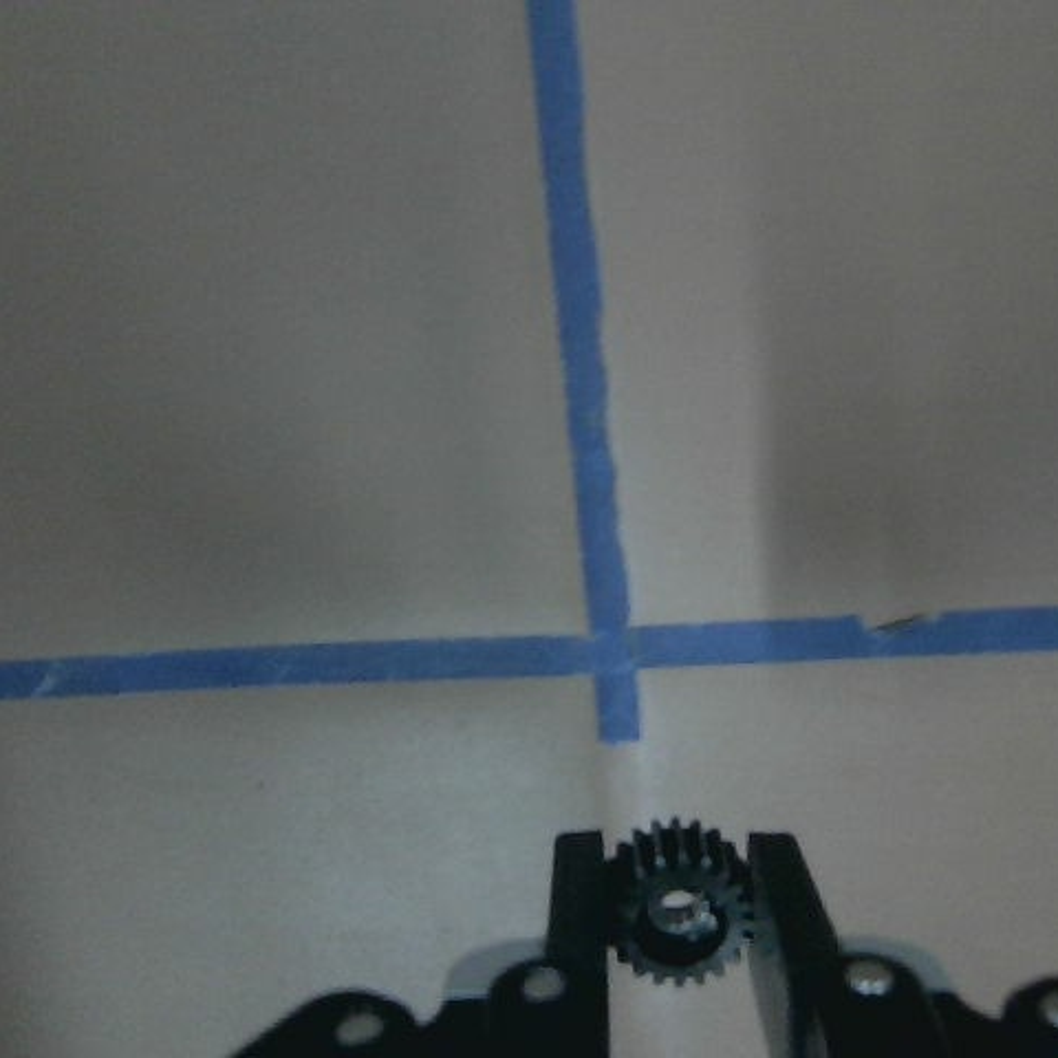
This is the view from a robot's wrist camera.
Q: The bearing gear: how wide? In centimeters, please.
A: 1.8
